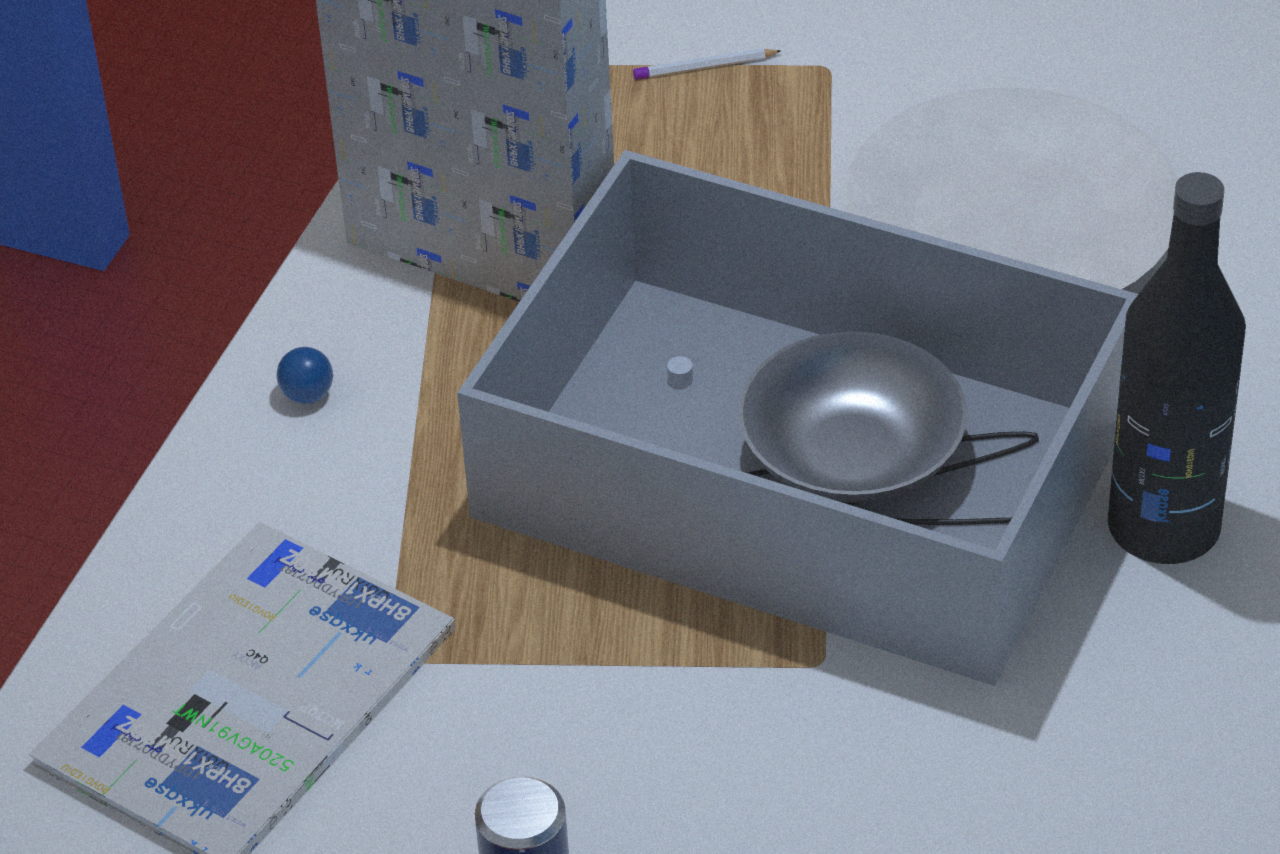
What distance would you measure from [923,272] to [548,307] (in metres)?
0.258

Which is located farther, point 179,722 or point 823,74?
point 823,74

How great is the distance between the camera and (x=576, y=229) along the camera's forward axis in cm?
242.6

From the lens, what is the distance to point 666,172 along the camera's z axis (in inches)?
97.20

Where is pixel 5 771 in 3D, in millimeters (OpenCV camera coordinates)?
(-406, 220, 2266)

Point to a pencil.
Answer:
(703, 63)

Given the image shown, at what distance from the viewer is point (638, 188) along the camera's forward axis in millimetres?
2492

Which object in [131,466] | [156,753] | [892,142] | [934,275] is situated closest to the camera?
[156,753]

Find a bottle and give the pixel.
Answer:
[1178, 391]

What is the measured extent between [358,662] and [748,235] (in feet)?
1.387

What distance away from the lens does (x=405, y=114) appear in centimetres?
247.3

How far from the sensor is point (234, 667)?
230.6 cm

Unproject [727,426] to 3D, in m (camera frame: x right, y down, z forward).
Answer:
(0.061, 0.000, 2.454)

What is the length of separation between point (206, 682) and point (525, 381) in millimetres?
304

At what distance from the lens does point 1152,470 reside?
2297 millimetres

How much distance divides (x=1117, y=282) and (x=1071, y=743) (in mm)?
408

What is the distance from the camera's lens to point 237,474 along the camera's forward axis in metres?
2.442

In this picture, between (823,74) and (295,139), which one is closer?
(823,74)

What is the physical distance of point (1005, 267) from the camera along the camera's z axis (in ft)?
7.839
